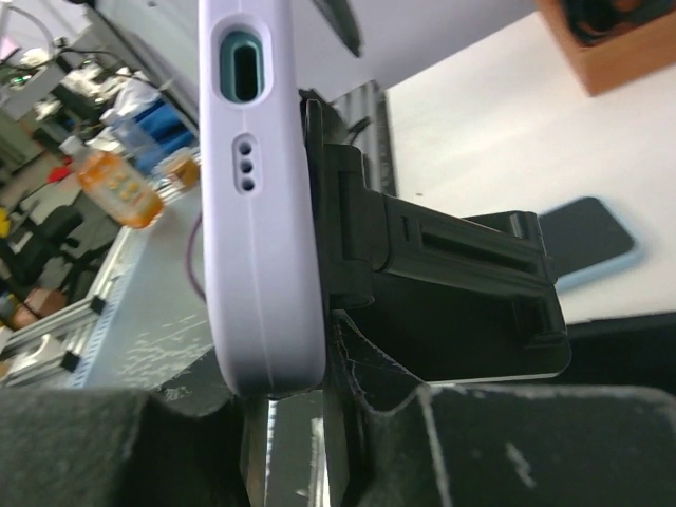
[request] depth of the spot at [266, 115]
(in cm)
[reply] 8.6
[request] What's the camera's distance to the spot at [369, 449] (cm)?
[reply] 5.0
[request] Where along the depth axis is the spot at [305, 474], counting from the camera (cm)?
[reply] 35.6
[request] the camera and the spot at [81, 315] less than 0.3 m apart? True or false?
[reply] False.
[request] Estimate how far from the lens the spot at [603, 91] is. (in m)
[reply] 0.466
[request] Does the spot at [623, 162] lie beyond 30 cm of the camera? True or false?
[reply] True.
